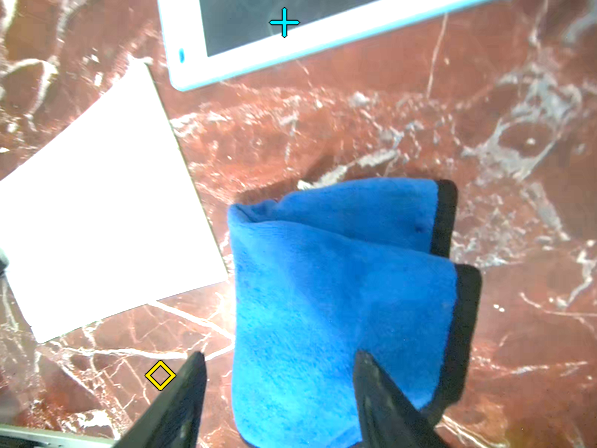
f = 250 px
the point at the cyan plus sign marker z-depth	142 mm.
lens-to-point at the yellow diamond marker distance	221 mm.
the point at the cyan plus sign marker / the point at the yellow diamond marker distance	275 mm.
